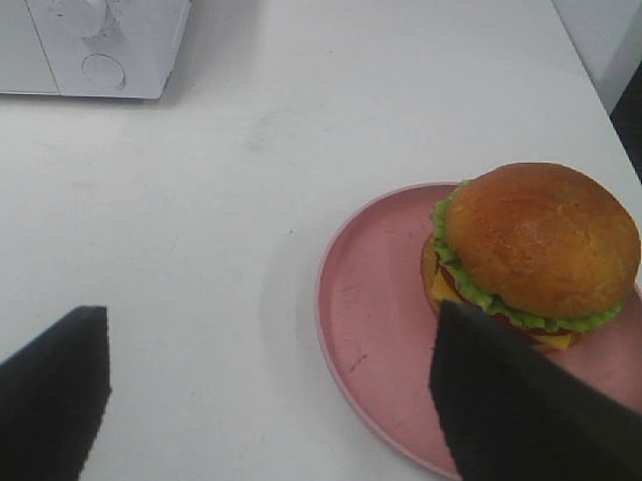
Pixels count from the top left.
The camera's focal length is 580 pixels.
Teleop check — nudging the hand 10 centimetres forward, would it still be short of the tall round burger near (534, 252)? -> Yep.
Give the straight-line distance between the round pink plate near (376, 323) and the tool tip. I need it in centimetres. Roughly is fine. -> 28 centimetres.
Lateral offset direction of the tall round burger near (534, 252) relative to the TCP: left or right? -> Right.
